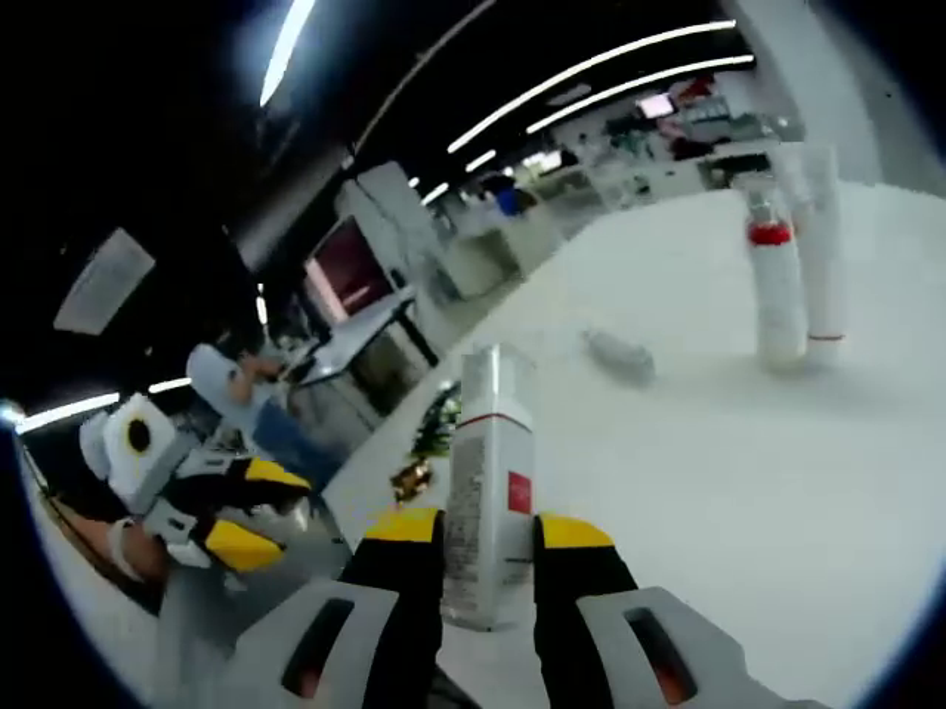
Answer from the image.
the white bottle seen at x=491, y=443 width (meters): 0.03
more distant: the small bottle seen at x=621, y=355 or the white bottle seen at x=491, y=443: small bottle
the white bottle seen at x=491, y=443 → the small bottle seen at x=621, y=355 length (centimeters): 23
